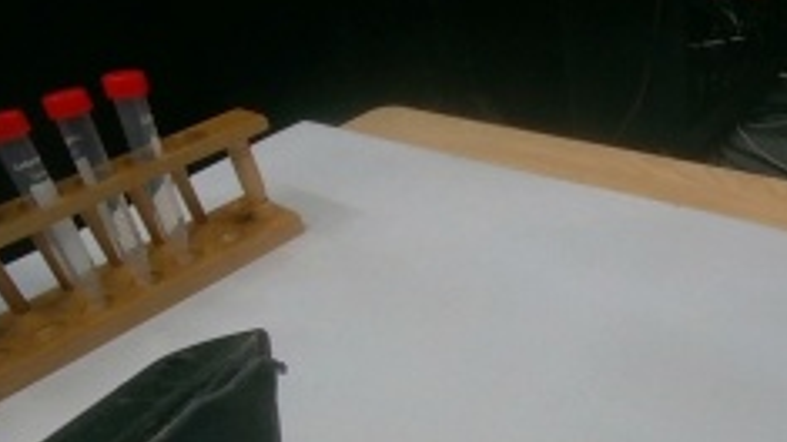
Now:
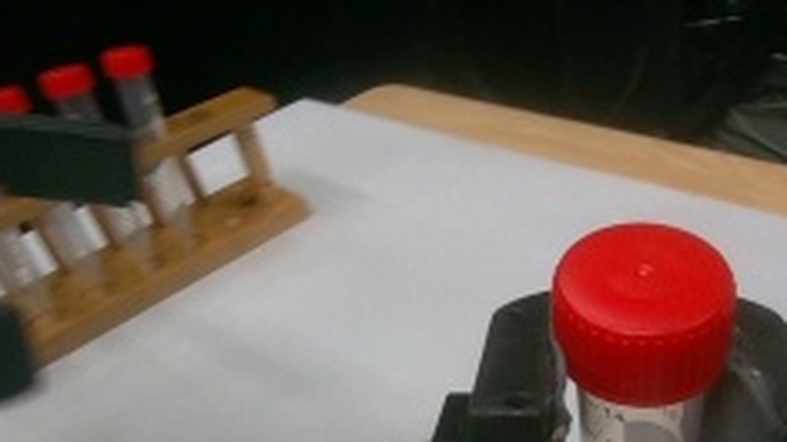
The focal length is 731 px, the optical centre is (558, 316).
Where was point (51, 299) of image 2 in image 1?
[53, 312]
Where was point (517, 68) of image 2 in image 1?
[523, 91]
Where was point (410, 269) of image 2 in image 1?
[397, 281]
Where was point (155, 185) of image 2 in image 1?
[154, 203]
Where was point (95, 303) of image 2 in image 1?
[95, 315]
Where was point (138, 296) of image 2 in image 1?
[136, 309]
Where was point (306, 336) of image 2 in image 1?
[294, 345]
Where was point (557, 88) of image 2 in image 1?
[563, 110]
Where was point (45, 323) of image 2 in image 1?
[46, 334]
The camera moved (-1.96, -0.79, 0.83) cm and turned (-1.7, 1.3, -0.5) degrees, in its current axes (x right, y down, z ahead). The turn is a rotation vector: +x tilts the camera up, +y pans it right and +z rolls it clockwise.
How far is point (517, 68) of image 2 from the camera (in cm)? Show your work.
Same point in image 1: (523, 91)
Lens distortion: small
Corrected for the turn = (523, 91) rotated by (1.7, -1.3, 0.5) degrees = (508, 66)
Parallax in x = 508 - 517 = -9 px, too small to triangulate
Estimated depth: about 172.7 cm
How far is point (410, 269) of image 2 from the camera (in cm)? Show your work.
Same point in image 1: (397, 281)
Lens distortion: small
Corrected for the turn = (397, 281) rotated by (1.7, -1.3, 0.5) degrees = (380, 257)
Parallax in x = 380 - 410 = -30 px
Pixels from centre = 380 - 558 = -178 px
Depth = (focal length * move right - pixels from centre * move ahead) / parallax = (731 * (-1.96) - (-178) * 0.83) / (-30) = (-1432.76 - (-147.74)) / (-30) = -1285.02 / (-30) = 42.8 cm
